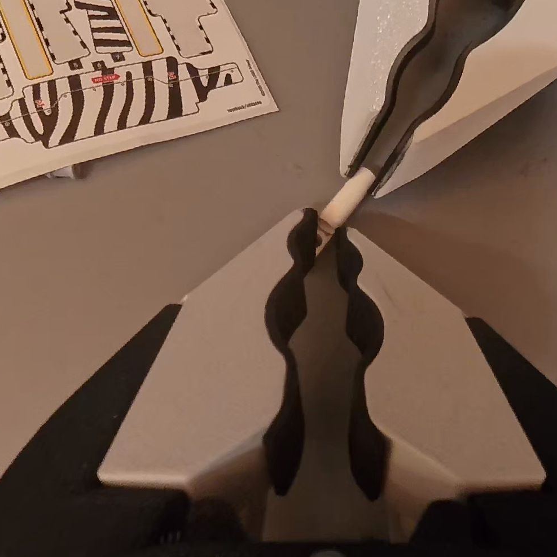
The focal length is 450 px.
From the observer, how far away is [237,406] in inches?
3.02

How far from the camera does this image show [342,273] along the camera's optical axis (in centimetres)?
13.4

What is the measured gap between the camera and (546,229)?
0.164 metres

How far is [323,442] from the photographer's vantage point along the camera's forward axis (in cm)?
14.1

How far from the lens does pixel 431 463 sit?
64 mm

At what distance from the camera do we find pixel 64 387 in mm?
141

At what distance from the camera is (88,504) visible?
66 millimetres

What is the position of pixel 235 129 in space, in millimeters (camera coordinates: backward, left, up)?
(-164, 14, 53)

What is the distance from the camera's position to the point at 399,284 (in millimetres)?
101

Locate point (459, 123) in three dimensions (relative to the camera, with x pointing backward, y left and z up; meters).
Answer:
(-0.125, -0.053, 0.045)

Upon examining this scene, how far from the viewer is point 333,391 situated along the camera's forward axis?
0.477ft
